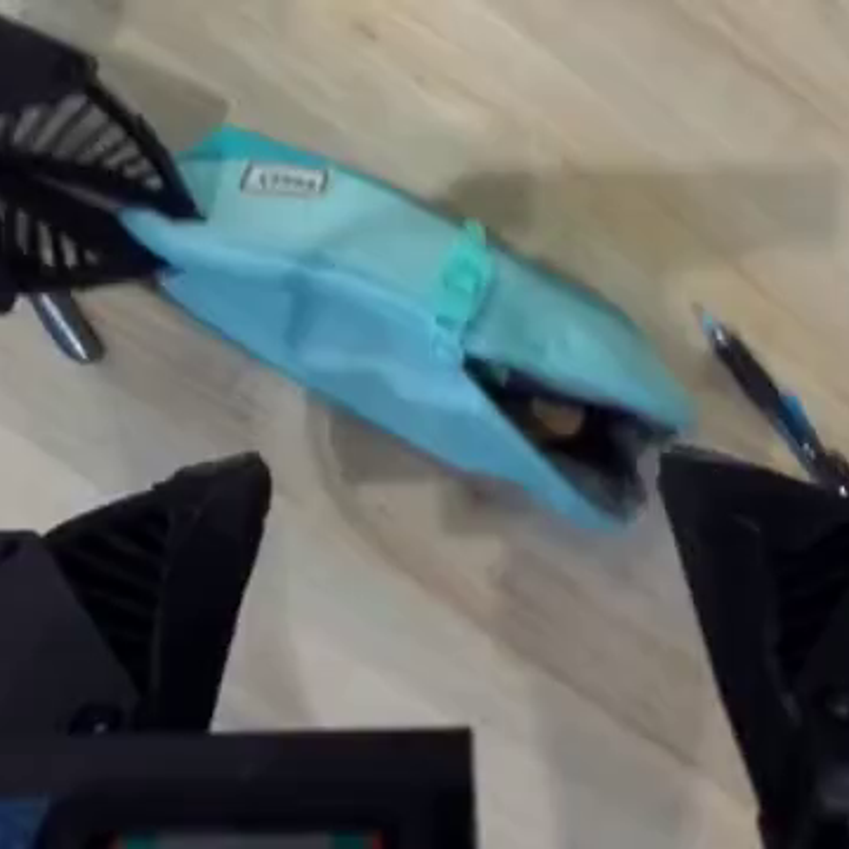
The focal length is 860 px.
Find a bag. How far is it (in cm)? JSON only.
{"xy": [366, 293], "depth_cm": 28.6}
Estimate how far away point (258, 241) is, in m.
0.294
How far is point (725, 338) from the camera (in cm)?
37.5
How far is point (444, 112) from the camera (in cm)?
36.9
